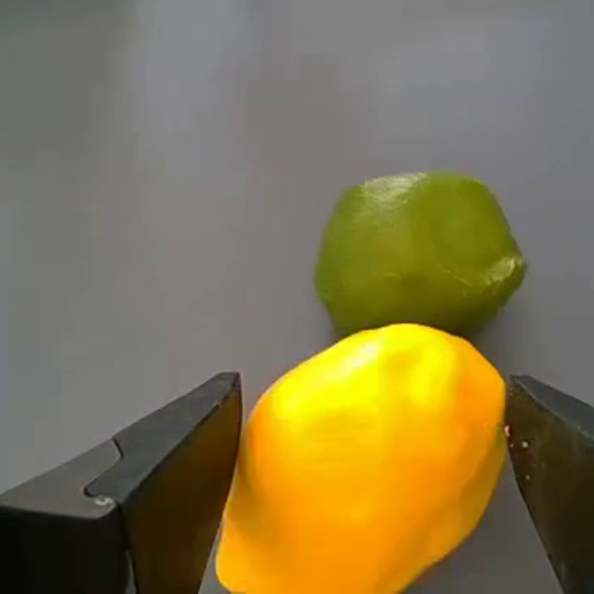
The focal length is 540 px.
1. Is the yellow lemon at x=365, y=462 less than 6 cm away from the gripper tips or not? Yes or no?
Yes
